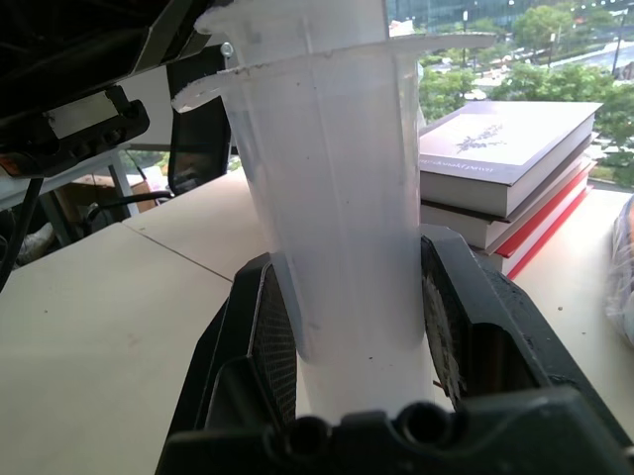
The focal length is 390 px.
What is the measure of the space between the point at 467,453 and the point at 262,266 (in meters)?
0.06

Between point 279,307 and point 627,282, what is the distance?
0.993ft

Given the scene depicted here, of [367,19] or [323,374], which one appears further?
[323,374]

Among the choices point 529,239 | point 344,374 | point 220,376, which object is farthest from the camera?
point 529,239

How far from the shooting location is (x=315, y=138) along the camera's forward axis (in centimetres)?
7.1

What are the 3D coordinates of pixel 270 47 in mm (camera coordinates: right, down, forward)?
(-7, -34, 69)

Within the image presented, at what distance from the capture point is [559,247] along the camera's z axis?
14.89 inches

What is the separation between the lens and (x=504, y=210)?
307 millimetres

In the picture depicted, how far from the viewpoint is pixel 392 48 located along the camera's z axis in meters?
0.07

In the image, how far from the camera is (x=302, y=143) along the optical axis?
0.234 ft

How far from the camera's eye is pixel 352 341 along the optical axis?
8.9 centimetres

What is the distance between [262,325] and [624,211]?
1.347 feet

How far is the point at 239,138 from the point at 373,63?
2.9 centimetres

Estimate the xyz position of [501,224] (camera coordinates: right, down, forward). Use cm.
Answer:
(15.7, -1.2, 32.0)

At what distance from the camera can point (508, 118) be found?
1.382ft

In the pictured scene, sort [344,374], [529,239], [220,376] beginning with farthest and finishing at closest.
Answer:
1. [529,239]
2. [344,374]
3. [220,376]

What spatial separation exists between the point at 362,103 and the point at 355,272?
33mm

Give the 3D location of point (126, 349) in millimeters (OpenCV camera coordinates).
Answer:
(-169, 101, 352)

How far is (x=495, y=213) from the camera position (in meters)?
0.31

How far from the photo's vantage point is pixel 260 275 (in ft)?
0.28

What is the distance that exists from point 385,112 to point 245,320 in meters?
0.05

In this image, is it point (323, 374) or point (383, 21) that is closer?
point (383, 21)

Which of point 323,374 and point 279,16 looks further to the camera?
point 323,374
